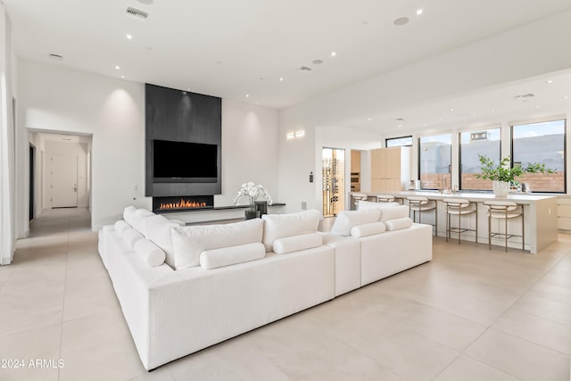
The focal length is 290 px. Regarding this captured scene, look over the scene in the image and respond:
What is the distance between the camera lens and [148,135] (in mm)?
7559

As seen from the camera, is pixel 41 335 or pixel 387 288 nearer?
pixel 41 335

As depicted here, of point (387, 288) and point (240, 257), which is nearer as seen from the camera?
point (240, 257)

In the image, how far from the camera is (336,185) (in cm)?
982

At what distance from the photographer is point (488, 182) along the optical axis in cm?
888

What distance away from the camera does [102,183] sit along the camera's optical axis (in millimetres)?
6988

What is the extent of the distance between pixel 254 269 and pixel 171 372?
895 millimetres

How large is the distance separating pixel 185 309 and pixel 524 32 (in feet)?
20.0

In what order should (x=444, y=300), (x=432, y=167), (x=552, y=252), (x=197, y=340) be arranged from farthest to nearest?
(x=432, y=167)
(x=552, y=252)
(x=444, y=300)
(x=197, y=340)

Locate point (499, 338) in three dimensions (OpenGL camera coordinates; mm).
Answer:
(1713, -1188, -2322)

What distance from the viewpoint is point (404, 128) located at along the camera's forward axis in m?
10.2

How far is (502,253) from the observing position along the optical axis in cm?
495

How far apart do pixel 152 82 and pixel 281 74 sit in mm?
3356

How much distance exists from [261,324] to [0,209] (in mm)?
4312

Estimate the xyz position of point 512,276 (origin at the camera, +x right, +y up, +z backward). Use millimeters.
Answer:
(2989, -1128, -3812)

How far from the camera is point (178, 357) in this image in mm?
2033

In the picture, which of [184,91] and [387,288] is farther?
[184,91]

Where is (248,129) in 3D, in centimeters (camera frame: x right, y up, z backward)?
(-120, 196, -938)

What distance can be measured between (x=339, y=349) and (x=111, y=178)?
273 inches

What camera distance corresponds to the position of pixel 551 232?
18.6 ft

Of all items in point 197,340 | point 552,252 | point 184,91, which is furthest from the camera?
point 184,91

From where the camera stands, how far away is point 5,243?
4.20 meters

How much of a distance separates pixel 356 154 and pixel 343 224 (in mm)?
8220
